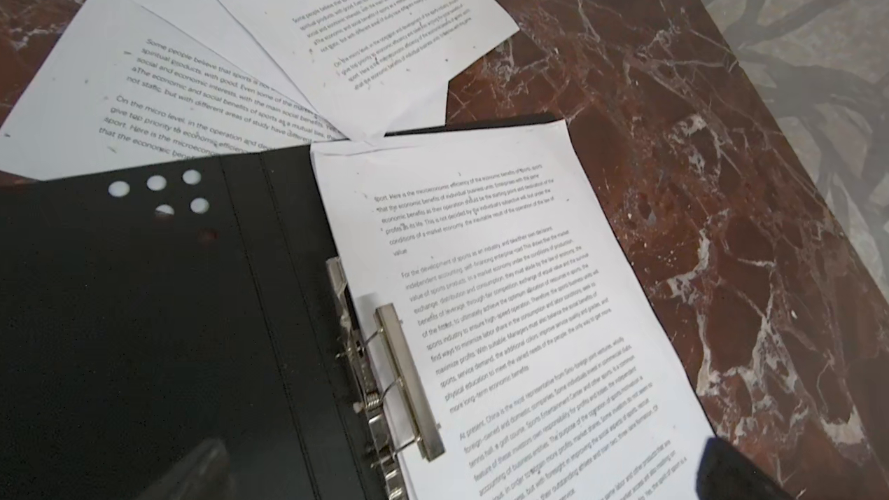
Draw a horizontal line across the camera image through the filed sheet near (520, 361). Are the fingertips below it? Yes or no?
Yes.
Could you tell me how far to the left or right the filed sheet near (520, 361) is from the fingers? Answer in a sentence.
To line the gripper up with the filed sheet near (520, 361), it needs to move 3.6cm right.
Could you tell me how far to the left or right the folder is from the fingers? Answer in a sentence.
To line the gripper up with the folder, it needs to move 16.8cm left.
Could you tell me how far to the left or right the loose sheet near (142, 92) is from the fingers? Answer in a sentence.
To line the gripper up with the loose sheet near (142, 92), it needs to move 16.3cm left.
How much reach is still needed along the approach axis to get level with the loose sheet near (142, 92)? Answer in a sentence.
Measured along the approach axis, the fingertips are short of the loose sheet near (142, 92) by 18.1cm.
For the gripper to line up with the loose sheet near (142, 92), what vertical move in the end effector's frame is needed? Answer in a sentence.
Aligning the fingers with the loose sheet near (142, 92), as seen in the wrist camera, takes a vertical move of 2.4cm up.
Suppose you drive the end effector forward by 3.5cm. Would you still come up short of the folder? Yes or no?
yes
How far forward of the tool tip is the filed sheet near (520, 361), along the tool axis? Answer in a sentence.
The filed sheet near (520, 361) lies ahead of the gripper tips, along the gripper axis, by 14.7cm.
